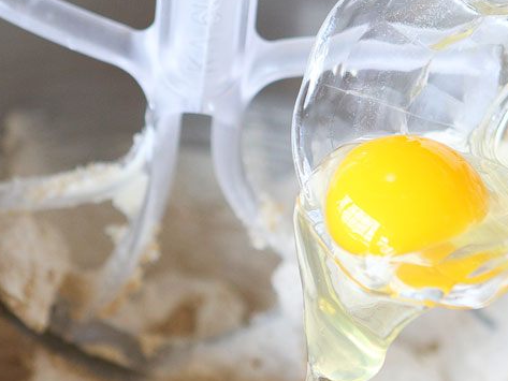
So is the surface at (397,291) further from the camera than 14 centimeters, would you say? yep
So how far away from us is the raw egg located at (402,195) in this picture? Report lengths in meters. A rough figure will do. 0.33
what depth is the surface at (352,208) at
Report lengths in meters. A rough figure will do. 0.33
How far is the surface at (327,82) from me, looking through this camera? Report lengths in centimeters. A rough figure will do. 36
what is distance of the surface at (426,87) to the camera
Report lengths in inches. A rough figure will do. 15
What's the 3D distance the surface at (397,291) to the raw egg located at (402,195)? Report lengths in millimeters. 24
